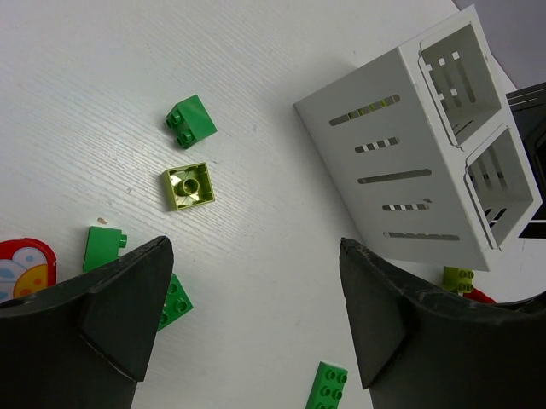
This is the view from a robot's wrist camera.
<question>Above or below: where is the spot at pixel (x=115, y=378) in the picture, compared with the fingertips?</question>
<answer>below</answer>
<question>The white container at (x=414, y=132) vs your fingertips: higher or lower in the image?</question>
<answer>higher</answer>
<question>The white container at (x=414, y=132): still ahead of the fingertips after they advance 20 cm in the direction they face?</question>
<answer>no</answer>
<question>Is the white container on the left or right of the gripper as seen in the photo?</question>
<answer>right</answer>
